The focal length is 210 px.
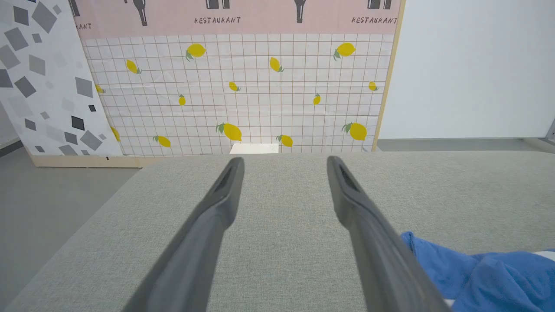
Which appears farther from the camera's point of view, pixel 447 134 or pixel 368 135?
pixel 447 134

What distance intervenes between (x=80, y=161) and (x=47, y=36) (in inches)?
22.47

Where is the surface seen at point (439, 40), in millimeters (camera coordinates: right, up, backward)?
(706, 464, -898)

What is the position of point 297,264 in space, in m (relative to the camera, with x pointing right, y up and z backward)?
(0.024, -0.134, -0.243)

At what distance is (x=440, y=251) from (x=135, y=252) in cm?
36.8

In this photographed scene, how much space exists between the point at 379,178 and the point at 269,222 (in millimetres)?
215

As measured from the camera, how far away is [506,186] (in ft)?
1.197

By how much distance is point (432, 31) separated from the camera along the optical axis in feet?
2.889

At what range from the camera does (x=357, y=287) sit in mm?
219

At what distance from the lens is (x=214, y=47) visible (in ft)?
2.588

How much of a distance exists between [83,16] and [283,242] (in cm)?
103.7

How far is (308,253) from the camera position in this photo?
0.255 m

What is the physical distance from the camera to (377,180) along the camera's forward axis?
37.2 cm

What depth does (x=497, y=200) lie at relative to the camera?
0.331m

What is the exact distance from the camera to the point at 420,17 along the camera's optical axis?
0.857 meters

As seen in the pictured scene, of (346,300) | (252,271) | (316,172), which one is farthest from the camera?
(316,172)

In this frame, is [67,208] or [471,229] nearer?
[471,229]

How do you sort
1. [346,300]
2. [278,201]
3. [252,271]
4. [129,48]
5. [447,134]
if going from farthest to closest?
[447,134] > [129,48] > [278,201] > [252,271] > [346,300]

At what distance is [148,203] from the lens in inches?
13.90

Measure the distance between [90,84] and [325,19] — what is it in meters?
0.955

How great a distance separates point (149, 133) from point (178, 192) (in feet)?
2.387

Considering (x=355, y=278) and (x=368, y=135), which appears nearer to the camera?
(x=355, y=278)

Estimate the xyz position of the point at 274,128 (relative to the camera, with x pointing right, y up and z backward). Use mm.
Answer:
(-8, 88, -935)
